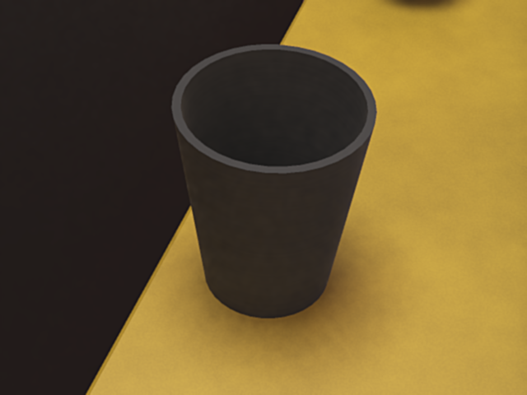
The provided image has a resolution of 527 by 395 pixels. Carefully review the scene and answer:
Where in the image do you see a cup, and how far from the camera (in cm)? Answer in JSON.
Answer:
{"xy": [271, 209], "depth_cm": 35.8}

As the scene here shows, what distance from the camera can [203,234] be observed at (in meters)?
0.39

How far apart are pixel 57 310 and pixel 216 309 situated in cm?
82.4

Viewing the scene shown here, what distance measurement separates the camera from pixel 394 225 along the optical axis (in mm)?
446

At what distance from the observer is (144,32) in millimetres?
1256

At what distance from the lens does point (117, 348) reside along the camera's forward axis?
1.298 ft

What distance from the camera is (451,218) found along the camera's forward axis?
45.0 centimetres

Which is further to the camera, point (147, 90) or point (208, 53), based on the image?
point (208, 53)

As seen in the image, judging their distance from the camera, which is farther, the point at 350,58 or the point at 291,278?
the point at 350,58

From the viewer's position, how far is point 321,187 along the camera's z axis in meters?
0.35

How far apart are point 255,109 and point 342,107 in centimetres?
3.5

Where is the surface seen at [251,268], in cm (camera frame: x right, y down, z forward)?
(-0.4, 2.5, 38.5)

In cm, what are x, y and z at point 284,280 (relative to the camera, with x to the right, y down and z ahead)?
(0.7, 2.9, 39.0)

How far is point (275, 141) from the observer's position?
415 mm

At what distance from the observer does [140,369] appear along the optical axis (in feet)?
1.28

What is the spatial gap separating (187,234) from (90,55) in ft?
2.35

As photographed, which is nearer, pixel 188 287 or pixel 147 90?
pixel 188 287

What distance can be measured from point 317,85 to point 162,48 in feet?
3.13
